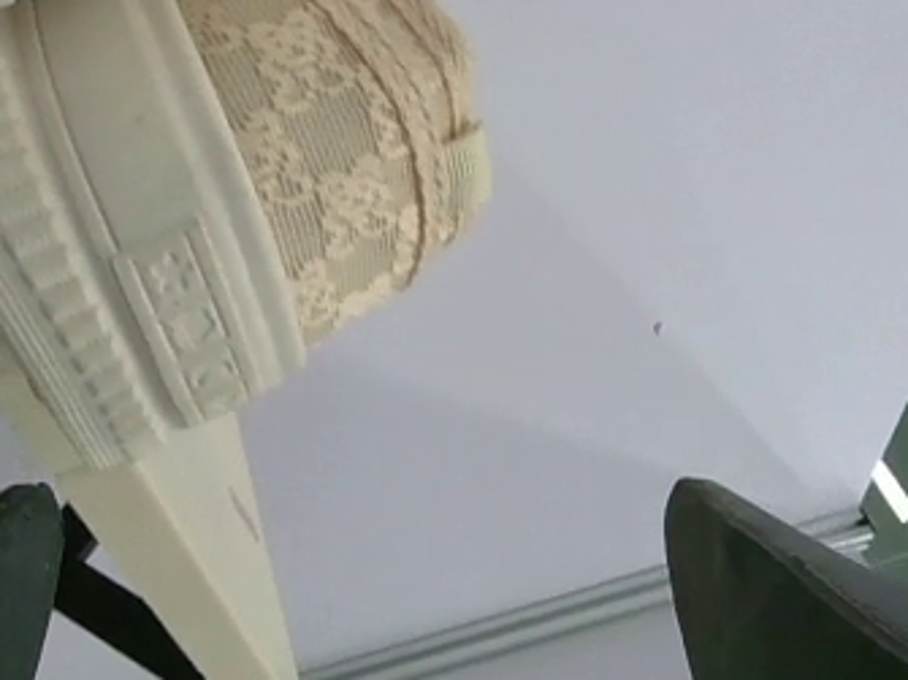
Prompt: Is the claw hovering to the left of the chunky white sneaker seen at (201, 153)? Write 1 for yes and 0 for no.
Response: 0

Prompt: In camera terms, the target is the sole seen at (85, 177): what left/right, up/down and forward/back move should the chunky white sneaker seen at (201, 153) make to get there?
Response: left: 0.6 in, then down: 0.2 in, then back: 0.2 in

